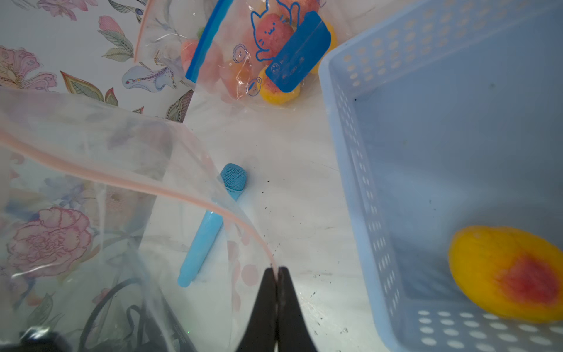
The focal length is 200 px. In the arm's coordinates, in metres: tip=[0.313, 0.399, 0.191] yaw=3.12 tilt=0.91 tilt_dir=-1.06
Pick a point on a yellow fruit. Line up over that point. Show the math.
Yellow fruit: pixel (505, 264)
Going straight down, the gripper lands at: (355, 252)
Offset right in the image ≈ 0.108 m
Offset up in the image ≈ 0.001 m
Image right, in the arm's axes = (cos(yaw), sin(yaw)) = (cos(3.12), sin(3.12)) = (-1.000, 0.022)
Image up, in the arm's axes = (-sin(yaw), cos(yaw)) = (-0.022, -1.000)
Move = offset right * image right + offset up * image up = 0.108 * (-1.000, 0.022) + 0.001 * (-0.022, -1.000) = (-0.108, 0.001) m
New position = tip + move = (0.313, 0.399) + (-0.108, 0.001) = (0.205, 0.400) m
Length of the move = sqrt((-0.108)^2 + 0.001^2) = 0.108 m
Lined up before moving (within 0.02 m)? 0.108 >= 0.02, so no
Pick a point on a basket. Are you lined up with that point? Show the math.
Basket: pixel (442, 88)
Going straight down, the gripper lands at: (355, 252)
Offset right in the image ≈ 0.110 m
Offset up in the image ≈ 0.160 m
Image right, in the arm's axes = (cos(yaw), sin(yaw)) = (cos(3.12), sin(3.12)) = (-1.000, 0.022)
Image up, in the arm's axes = (-sin(yaw), cos(yaw)) = (-0.022, -1.000)
Move = offset right * image right + offset up * image up = 0.110 * (-1.000, 0.022) + 0.160 * (-0.022, -1.000) = (-0.114, -0.158) m
New position = tip + move = (0.313, 0.399) + (-0.114, -0.158) = (0.199, 0.241) m
Length of the move = sqrt((-0.114)^2 + (-0.158)^2) = 0.195 m
Lined up (within 0.02 m)? 0.195 >= 0.02, so no
